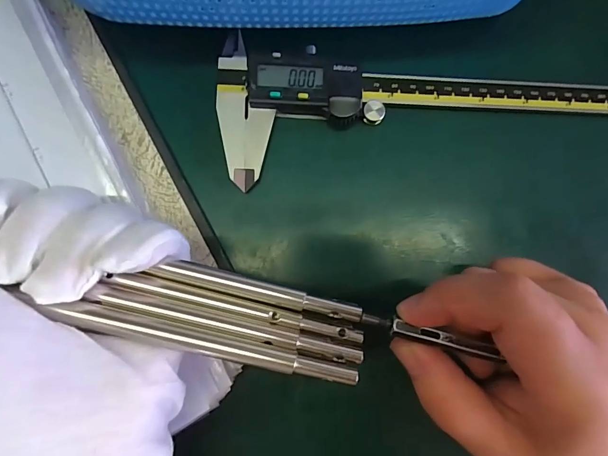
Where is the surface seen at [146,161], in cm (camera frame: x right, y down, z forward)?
(-7.9, -3.4, 20.2)

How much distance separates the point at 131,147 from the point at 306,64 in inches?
3.89

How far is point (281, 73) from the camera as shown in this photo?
19.6cm

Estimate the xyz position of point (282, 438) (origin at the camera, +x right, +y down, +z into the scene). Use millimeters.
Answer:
(-14, 139, 253)

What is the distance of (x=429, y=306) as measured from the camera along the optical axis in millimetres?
126

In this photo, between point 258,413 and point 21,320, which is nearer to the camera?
point 21,320

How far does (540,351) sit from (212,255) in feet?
0.49

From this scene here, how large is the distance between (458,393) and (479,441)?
0.02m

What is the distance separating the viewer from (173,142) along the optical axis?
0.20m

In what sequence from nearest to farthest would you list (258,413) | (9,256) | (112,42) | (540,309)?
(540,309) → (9,256) → (112,42) → (258,413)

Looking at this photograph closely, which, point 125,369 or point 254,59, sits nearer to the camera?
point 125,369

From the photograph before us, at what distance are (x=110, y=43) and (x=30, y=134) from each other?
0.209 ft

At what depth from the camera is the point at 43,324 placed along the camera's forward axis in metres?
0.12

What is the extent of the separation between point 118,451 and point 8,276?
63mm

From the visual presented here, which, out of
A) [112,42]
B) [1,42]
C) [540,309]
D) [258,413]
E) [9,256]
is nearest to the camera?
[540,309]

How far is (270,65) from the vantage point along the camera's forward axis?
7.78 inches

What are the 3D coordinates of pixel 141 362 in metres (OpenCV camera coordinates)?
(-0.052, 0.044, 0.129)

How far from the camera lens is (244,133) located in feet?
0.65

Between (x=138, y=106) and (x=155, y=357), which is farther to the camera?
(x=138, y=106)

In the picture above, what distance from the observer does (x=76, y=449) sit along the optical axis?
4.41 inches

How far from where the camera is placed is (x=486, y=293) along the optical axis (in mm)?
115

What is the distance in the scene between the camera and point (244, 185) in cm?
19.8

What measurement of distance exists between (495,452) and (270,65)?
19.8cm
